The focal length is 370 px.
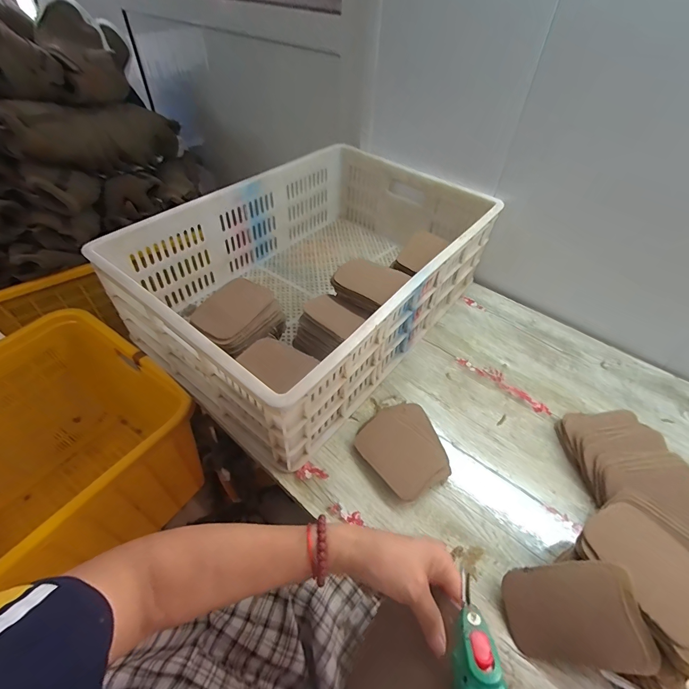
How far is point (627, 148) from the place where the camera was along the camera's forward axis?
644mm

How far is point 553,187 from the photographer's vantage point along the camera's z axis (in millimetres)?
690

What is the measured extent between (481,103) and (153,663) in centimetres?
93.8

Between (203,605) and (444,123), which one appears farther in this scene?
(444,123)

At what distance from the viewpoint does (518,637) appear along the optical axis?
0.40 m

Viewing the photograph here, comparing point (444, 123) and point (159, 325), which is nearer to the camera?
point (159, 325)

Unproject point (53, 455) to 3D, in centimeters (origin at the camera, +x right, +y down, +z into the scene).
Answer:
(-86.4, 33.0, 109.2)

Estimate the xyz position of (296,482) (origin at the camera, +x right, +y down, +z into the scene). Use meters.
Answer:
(-0.066, 0.191, 0.506)

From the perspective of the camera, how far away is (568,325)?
0.77 m

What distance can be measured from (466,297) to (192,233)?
56.7 cm

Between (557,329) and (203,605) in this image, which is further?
(557,329)

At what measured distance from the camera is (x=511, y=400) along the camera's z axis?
61.8 centimetres

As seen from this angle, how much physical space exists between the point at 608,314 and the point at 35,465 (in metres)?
1.50

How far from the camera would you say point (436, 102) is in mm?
731

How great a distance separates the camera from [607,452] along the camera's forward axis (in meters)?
0.51

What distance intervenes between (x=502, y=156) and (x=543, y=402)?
45.3 centimetres

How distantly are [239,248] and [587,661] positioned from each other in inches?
31.83

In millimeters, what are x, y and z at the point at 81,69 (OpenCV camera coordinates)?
(-735, -767, 1026)

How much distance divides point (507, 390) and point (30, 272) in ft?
4.35

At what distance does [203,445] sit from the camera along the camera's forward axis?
3.083 feet

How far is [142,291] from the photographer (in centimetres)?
46.0

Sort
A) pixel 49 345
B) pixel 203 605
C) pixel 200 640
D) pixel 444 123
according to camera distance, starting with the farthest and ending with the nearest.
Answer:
pixel 49 345 > pixel 444 123 > pixel 200 640 > pixel 203 605

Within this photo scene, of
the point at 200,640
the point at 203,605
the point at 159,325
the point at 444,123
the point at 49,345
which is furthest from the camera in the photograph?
the point at 49,345
